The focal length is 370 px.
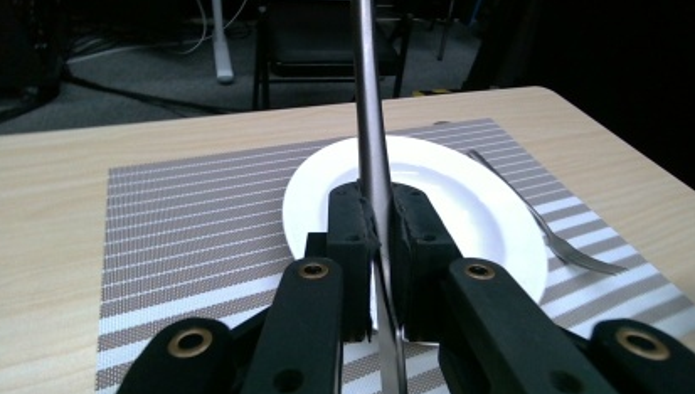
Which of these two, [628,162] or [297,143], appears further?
[628,162]

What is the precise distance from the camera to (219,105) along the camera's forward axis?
4.914 ft

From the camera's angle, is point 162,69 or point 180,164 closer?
point 180,164

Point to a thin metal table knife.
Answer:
(369, 96)

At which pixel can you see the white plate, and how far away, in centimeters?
[443,186], 34.9 centimeters

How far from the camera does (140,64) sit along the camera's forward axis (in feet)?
5.30

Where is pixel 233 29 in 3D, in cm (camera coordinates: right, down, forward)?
(-63.5, -92.8, 201.1)

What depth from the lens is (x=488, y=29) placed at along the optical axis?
148.2 cm

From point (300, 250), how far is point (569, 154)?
38.6 cm

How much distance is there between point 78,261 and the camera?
260 mm

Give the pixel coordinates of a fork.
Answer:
(544,226)

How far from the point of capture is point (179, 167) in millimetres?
341

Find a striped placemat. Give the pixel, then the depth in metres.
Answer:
(197, 214), 0.305 metres

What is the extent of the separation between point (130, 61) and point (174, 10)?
12.81 inches

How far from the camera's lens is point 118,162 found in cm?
33.4

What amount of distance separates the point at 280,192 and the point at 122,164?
5.85 inches

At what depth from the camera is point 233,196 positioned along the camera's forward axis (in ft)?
1.07

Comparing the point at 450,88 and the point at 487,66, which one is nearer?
the point at 487,66

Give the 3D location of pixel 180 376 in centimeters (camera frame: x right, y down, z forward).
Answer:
(-2.4, 2.5, 5.1)

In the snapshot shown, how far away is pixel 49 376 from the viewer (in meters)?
0.21

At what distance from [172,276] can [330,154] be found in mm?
164
